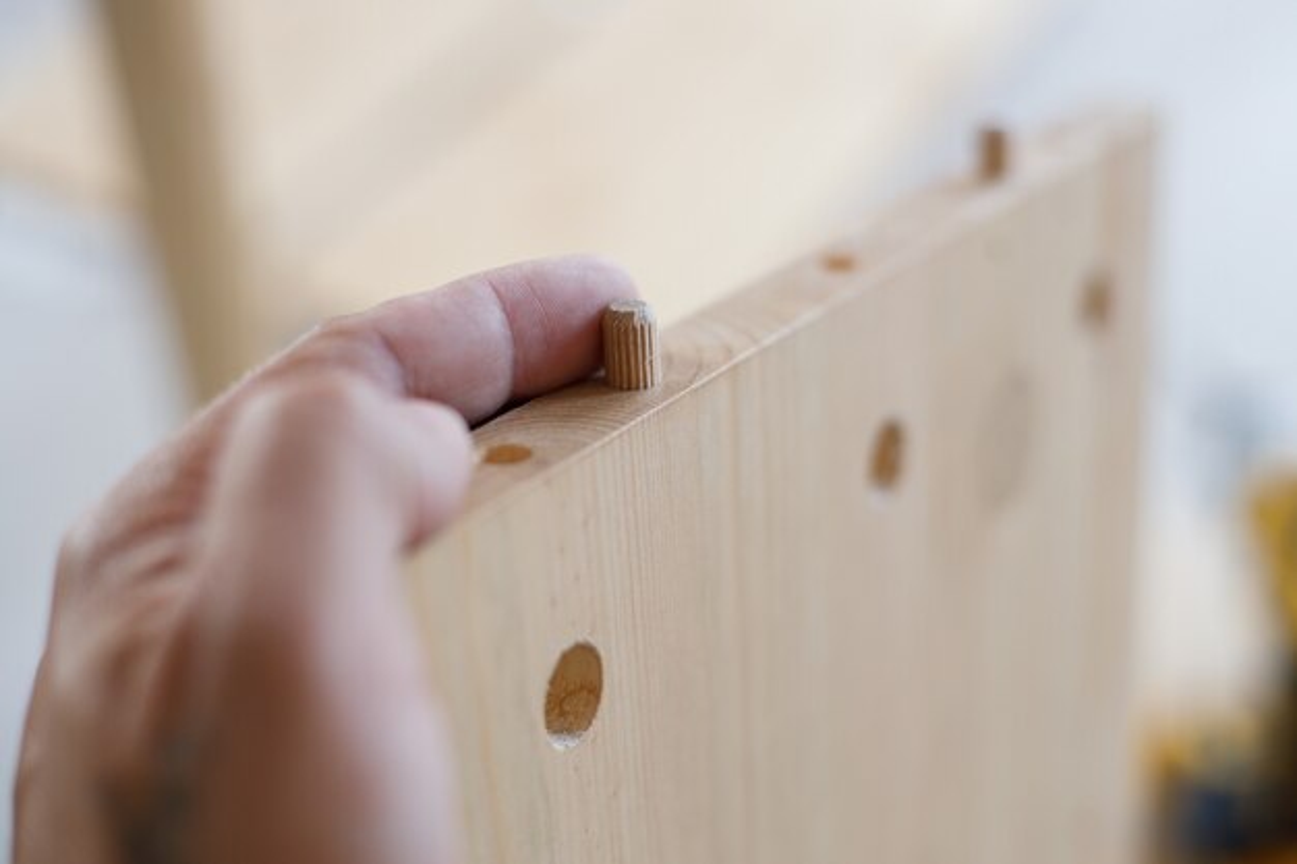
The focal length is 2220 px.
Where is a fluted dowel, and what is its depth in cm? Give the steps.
Pixel: (630, 347)
Opposite edges: (624, 301), (637, 388)
Apparent size = √((637 - 624)² + (388 - 301)²) = 88 px
Actual size ≈ 1.3 cm
Depth = focal length · actual size / apparent size = 2220 · 1.3 / 88 = 32.8 cm
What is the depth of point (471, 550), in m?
0.286
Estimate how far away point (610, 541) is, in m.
0.309
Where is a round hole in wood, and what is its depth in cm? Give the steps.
Pixel: (572, 695)
Opposite edges: (560, 749), (587, 643)
Apparent size = √((587 - 560)² + (749 - 643)²) = 109 px
Actual size ≈ 1.5 cm
Depth = focal length · actual size / apparent size = 2220 · 1.5 / 109 = 30.6 cm
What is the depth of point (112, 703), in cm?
26.8
